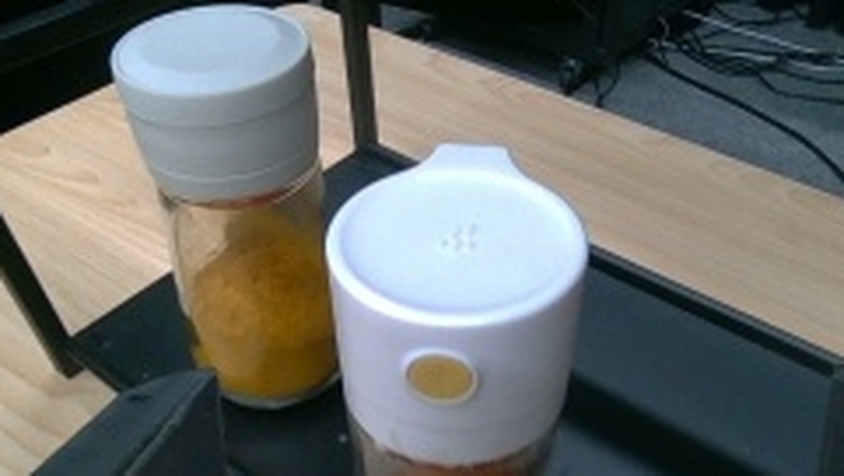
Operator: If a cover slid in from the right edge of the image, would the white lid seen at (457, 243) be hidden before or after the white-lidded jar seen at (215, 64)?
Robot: before
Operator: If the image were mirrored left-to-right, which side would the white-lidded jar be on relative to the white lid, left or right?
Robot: right
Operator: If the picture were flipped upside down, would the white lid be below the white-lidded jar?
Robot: no
